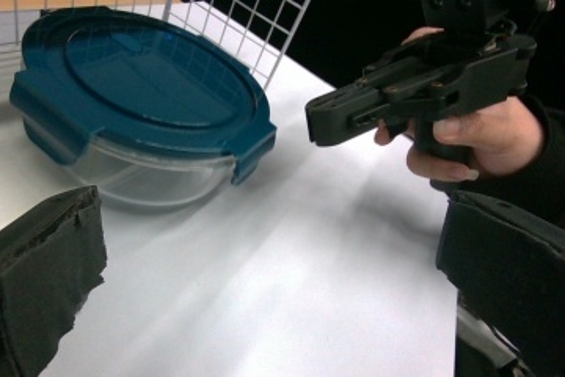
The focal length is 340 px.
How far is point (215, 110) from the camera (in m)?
0.210
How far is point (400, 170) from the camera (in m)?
0.437
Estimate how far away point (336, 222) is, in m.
0.313
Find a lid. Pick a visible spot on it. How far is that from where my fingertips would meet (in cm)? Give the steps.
Where the fingertips would meet: pixel (267, 211), depth ~ 11.4 cm
Lid: pixel (126, 80), depth ~ 19.6 cm
Forward = object depth - fingertip depth = 19.6 - 11.4 = 8.2 cm
Right of the fingertips ~ -7.4 cm
Down from the fingertips ~ -7.0 cm
Total distance = sqrt(forward**2 + right**2 + down**2) = sqrt(8.2**2 + (-7.4)**2 + (-7.0)**2) = 13.1 cm
